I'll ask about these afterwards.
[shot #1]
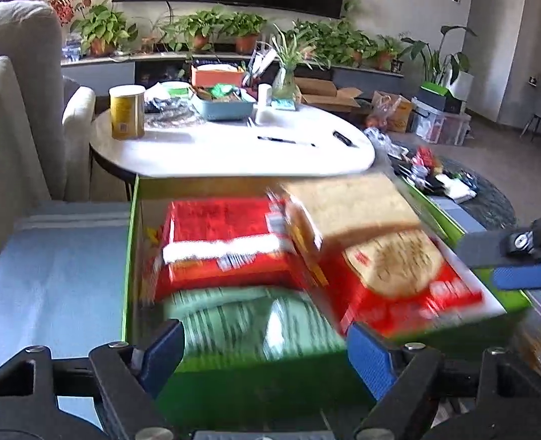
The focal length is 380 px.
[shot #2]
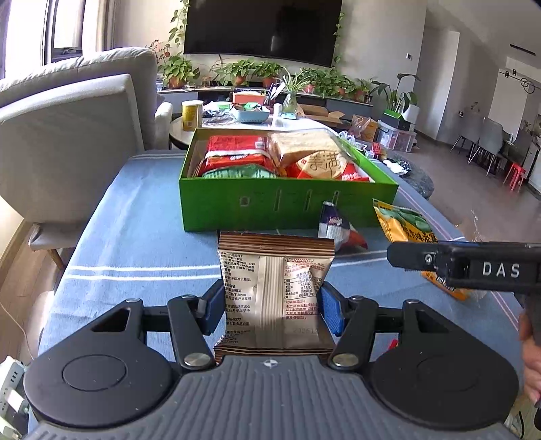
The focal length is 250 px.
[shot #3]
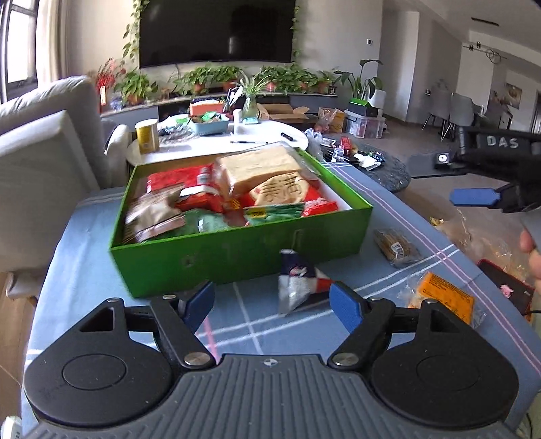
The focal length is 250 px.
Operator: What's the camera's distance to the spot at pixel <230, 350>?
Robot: 19 cm.
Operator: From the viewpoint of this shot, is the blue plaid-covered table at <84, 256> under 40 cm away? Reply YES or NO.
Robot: YES.
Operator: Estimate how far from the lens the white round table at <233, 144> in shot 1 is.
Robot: 84 cm.
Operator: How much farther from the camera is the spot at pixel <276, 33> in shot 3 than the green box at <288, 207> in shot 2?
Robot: 174 cm.
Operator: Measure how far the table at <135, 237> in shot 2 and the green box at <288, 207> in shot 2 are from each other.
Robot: 18 cm.
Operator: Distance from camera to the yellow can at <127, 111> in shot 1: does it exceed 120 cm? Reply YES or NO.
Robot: NO.
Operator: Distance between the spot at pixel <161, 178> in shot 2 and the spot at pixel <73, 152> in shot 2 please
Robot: 29 cm.
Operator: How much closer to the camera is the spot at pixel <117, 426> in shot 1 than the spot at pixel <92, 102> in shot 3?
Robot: 34 cm.
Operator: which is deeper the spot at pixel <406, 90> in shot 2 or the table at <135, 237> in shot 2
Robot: The spot at pixel <406, 90> in shot 2.
